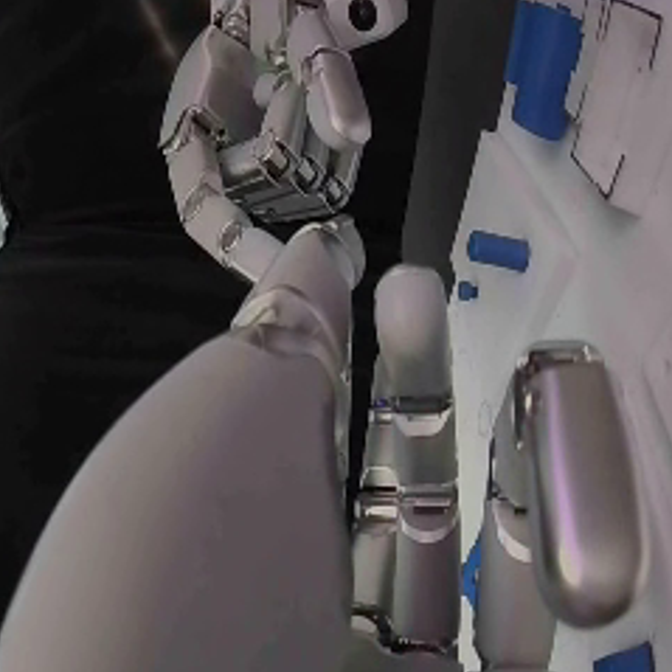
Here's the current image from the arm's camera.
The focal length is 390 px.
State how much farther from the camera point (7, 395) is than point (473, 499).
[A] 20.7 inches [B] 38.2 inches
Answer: [A]
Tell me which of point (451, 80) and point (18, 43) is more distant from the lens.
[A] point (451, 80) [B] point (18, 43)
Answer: [B]
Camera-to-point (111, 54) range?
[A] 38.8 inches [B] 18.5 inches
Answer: [A]
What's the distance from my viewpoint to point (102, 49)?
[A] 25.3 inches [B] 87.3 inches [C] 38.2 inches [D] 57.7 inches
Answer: [C]
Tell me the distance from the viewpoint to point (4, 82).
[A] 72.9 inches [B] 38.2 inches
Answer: [B]
